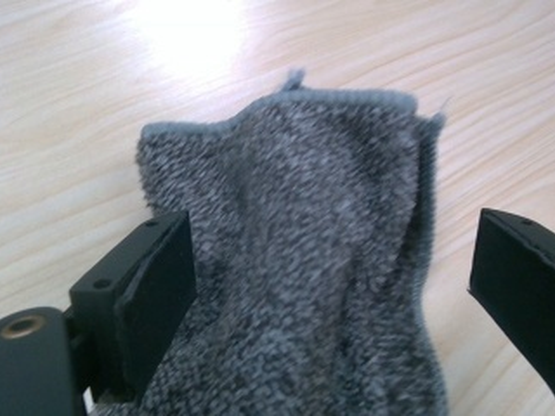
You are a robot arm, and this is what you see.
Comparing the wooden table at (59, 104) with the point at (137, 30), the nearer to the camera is the wooden table at (59, 104).
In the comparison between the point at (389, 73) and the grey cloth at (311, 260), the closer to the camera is the grey cloth at (311, 260).
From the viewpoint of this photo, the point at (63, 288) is 14.3 centimetres away.
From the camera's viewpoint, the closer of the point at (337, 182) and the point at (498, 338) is the point at (337, 182).
